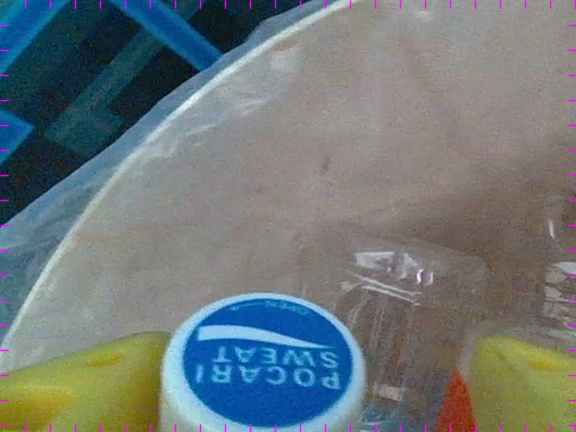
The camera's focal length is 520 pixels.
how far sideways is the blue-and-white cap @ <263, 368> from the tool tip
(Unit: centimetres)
left 0.8 cm
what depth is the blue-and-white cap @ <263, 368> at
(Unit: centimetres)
7.1 cm
